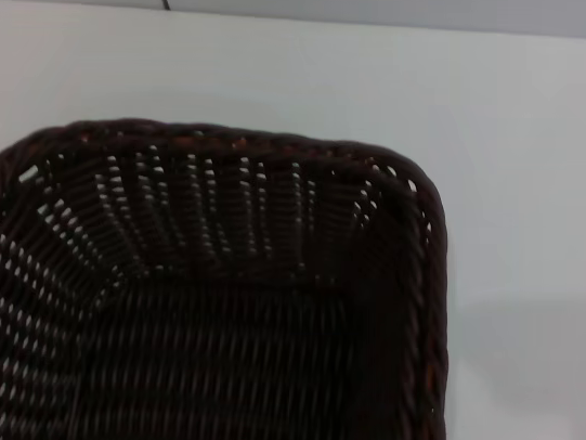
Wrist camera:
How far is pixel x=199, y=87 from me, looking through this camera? 436 millimetres.
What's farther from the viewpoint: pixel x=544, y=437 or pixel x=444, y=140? Pixel x=444, y=140.
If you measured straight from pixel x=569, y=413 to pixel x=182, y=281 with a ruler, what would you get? 205 millimetres.
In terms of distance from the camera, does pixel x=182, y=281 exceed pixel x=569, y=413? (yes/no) Yes.
